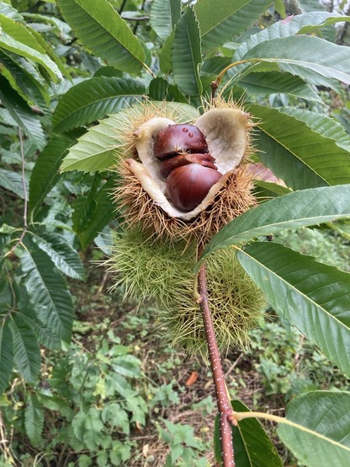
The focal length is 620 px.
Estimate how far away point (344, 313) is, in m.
0.30
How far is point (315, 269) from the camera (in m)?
0.31
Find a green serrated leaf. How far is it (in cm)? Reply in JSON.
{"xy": [108, 142], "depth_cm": 36.7}
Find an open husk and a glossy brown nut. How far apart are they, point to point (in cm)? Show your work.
Open husk: pixel (153, 185), depth ~ 34.5 cm
Glossy brown nut: pixel (186, 161), depth ~ 35.0 cm
Offset across the image ~ 2.3 cm
Depth offset = 35.0 - 34.5 = 0.5 cm
Distance = sqrt(offset across the image**2 + depth offset**2) = sqrt(2.3**2 + 0.5**2) = 2.4 cm
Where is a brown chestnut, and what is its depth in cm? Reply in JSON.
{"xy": [190, 185], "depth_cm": 33.8}
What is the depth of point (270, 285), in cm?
31.5
